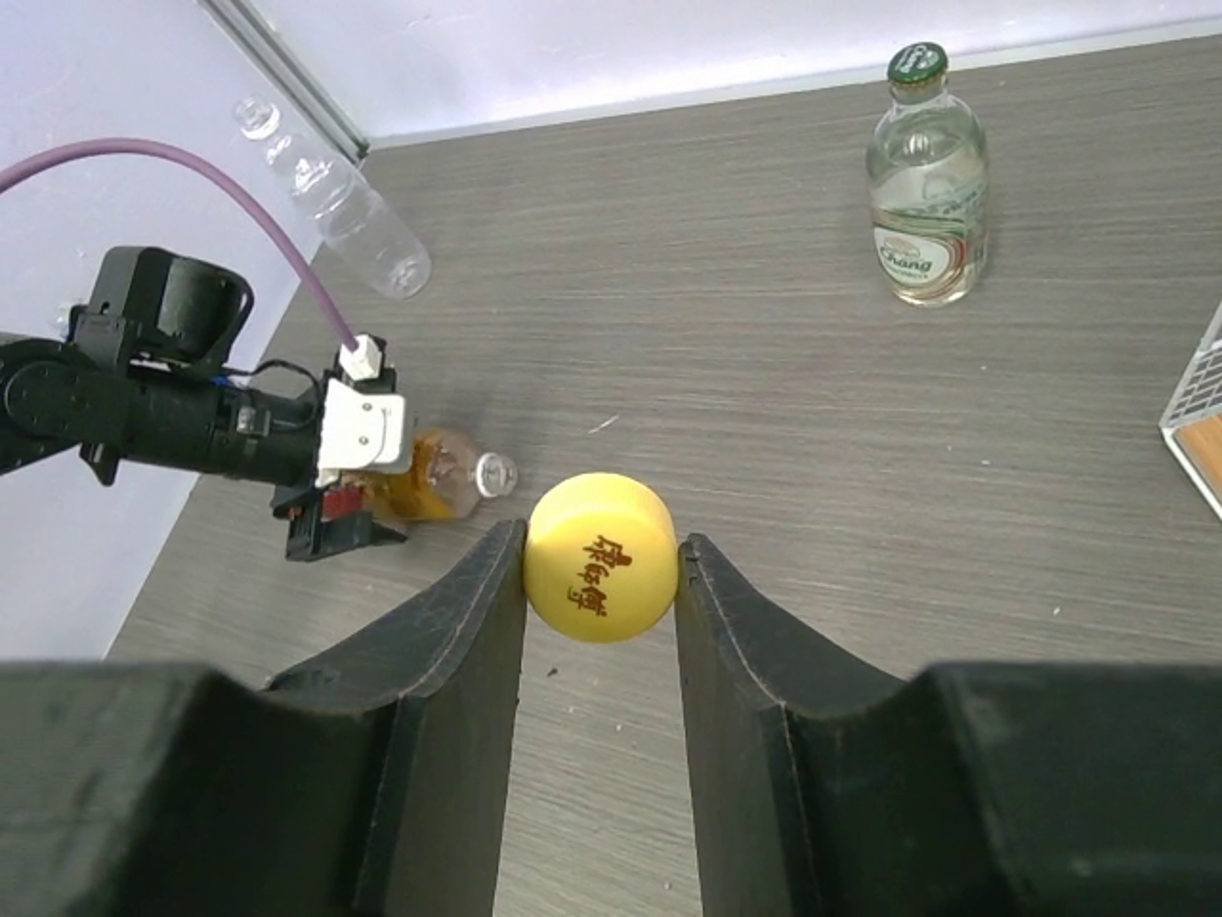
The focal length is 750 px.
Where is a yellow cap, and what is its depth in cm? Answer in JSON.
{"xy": [600, 574], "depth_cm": 13.3}
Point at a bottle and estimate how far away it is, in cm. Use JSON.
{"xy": [927, 153], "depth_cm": 39.2}
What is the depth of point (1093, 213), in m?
0.470
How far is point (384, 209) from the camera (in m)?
0.661
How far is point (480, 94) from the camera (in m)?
0.795
